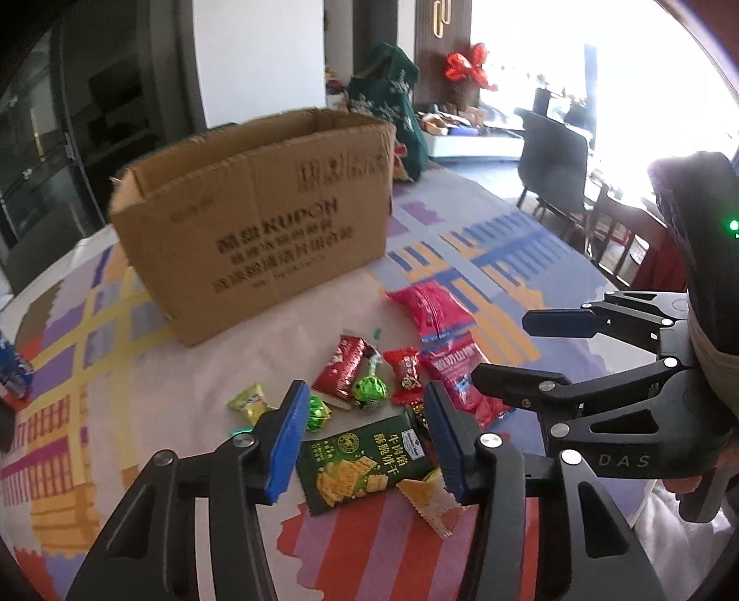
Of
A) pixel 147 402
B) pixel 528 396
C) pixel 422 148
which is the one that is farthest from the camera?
pixel 422 148

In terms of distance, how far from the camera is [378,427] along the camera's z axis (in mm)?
180

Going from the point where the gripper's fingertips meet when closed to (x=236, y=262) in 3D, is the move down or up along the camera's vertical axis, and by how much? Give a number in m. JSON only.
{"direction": "up", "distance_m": 0.076}

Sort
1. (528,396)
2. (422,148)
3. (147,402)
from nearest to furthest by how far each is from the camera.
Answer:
(528,396) < (147,402) < (422,148)

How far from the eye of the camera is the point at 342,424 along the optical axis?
0.634ft

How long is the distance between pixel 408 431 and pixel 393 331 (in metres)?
0.096

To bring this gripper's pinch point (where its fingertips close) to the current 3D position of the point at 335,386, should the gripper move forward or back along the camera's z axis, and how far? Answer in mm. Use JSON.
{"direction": "forward", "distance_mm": 67}

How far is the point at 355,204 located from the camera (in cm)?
23.6

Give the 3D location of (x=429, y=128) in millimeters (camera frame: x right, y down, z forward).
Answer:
(523, -1531, 1941)

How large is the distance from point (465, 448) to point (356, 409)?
135mm

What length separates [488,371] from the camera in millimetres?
132

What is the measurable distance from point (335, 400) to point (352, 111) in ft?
1.292

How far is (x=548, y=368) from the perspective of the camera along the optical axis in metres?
0.220

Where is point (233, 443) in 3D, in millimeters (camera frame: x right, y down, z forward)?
(-40, 39, 73)

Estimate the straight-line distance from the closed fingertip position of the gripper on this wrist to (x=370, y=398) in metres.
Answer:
0.060

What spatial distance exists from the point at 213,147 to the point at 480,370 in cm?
32.4

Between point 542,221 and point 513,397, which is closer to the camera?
point 513,397

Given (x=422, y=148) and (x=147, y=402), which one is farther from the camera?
(x=422, y=148)

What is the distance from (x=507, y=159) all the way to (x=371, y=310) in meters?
3.182

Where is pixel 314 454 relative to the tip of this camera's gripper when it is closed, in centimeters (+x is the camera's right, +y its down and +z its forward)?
(-3.4, 5.9, 4.0)

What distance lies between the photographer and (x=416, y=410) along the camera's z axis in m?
0.192

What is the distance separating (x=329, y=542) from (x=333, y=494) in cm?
3.5

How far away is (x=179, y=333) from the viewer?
21.2 cm

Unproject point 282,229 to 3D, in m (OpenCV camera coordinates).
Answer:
(-0.066, -0.067, 0.211)

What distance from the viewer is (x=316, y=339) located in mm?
243

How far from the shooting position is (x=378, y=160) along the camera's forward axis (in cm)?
21.4

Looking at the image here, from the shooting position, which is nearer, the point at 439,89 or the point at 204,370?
the point at 204,370
